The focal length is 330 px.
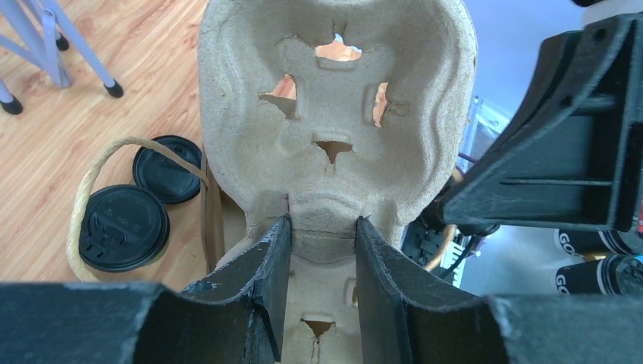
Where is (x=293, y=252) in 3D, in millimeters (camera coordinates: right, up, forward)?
(-16, -31, 153)

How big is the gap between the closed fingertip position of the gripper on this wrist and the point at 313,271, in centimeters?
2.6

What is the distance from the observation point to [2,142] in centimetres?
42.4

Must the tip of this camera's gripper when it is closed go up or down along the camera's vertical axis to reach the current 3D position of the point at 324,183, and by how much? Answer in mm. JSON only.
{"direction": "up", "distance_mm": 18}

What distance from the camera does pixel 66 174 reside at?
0.434 meters

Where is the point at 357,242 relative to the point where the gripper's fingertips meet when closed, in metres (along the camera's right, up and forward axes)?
(0.014, -0.006, -0.013)

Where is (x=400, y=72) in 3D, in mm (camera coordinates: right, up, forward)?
(31, 49, 141)

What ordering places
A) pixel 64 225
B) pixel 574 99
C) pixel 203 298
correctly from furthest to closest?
pixel 64 225, pixel 574 99, pixel 203 298

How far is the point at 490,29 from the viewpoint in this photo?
0.581 meters

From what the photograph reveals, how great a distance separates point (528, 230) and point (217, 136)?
676 mm

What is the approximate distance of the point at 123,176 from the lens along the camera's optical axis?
0.454m

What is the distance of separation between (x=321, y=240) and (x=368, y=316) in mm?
44

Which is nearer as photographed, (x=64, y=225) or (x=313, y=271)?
(x=313, y=271)

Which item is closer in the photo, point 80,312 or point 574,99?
point 80,312

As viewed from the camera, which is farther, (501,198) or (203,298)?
(501,198)

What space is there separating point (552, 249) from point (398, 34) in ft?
2.240

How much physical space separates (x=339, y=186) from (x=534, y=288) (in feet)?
2.037

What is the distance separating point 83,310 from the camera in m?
0.032

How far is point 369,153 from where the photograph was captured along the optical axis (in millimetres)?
158

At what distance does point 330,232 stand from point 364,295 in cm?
3.4

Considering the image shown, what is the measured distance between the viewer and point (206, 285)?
7.4 centimetres

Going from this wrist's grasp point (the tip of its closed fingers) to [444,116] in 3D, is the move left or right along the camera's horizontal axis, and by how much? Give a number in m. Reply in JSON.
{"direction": "right", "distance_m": 0.047}

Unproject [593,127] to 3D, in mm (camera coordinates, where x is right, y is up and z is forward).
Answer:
(130, 29, 159)

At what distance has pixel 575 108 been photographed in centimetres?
15.1

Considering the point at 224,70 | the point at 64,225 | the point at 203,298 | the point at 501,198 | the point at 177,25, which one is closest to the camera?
the point at 203,298

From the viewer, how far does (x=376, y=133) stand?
0.512ft

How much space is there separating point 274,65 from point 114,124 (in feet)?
1.438
